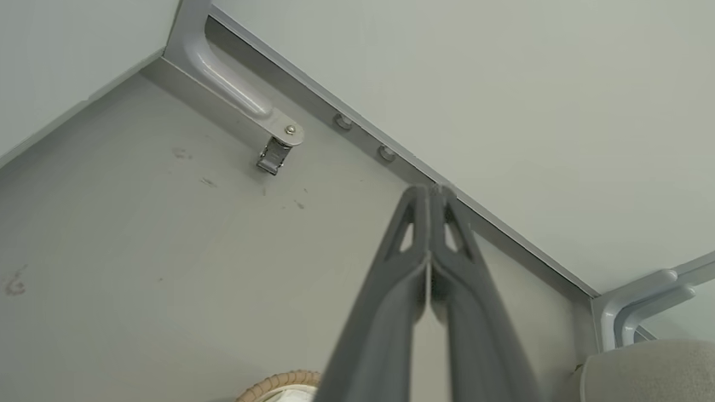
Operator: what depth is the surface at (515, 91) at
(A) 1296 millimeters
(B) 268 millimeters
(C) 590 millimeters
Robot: (C) 590 millimeters
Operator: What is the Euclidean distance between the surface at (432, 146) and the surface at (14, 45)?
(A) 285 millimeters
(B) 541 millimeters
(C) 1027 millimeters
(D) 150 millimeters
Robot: (B) 541 millimeters
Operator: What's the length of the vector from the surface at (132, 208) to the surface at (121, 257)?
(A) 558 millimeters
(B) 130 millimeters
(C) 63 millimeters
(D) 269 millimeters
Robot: (C) 63 millimeters
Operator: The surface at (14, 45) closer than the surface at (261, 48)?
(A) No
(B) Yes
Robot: (B) Yes
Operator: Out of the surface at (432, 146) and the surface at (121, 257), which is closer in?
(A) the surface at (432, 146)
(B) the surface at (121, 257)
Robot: (B) the surface at (121, 257)
